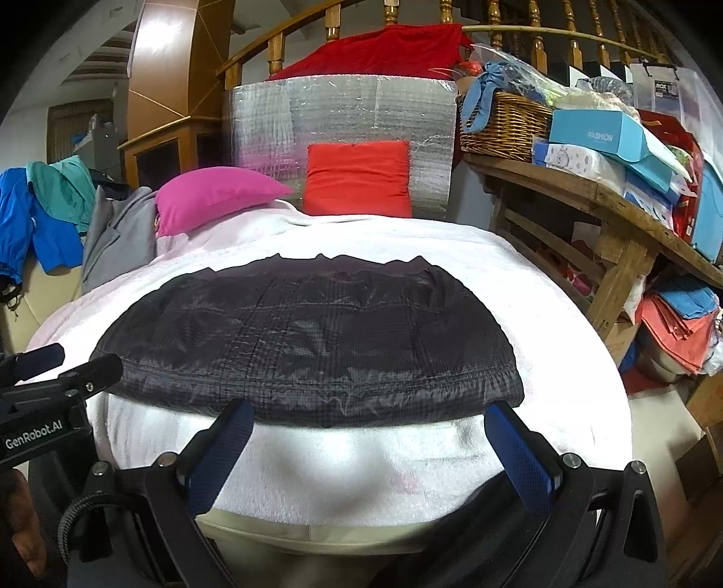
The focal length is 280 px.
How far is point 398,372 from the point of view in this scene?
255 millimetres

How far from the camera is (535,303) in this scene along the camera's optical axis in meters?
0.448

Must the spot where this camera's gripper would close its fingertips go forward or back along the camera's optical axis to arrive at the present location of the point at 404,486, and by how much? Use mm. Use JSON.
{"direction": "forward", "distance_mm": 80}

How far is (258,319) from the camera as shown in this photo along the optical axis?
0.311 m

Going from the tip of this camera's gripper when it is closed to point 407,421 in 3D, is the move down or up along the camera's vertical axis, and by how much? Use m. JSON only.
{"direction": "down", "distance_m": 0.062}

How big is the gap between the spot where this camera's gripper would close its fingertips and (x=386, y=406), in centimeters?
12.0

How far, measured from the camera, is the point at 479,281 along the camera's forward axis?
0.502m

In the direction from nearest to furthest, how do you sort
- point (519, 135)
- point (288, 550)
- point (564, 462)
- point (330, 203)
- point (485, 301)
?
point (564, 462)
point (288, 550)
point (485, 301)
point (519, 135)
point (330, 203)

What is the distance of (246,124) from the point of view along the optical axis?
89.2 cm

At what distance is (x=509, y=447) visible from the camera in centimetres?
8.7

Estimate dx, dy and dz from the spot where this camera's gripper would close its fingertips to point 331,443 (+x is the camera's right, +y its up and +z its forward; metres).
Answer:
(-0.034, -0.081, 0.110)

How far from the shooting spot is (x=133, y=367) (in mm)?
231

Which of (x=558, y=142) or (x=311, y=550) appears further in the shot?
(x=558, y=142)

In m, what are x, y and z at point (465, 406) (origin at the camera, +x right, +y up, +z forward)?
(0.095, -0.086, 0.246)

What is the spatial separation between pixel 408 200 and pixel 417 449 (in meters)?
0.896

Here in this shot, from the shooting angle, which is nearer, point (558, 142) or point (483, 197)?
point (558, 142)

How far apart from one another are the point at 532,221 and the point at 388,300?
2.805 ft

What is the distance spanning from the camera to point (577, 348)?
1.138 ft

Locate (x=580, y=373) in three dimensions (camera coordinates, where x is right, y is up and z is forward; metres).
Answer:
(0.306, -0.081, 0.305)

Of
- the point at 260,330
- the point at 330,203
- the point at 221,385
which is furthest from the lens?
the point at 330,203

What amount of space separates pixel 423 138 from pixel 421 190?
225mm

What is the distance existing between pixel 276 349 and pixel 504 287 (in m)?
0.429

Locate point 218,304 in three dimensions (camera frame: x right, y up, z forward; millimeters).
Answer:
(-198, 17, 336)

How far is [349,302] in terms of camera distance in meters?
0.342

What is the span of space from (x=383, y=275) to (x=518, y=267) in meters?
0.375

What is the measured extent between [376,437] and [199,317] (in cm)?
25.6
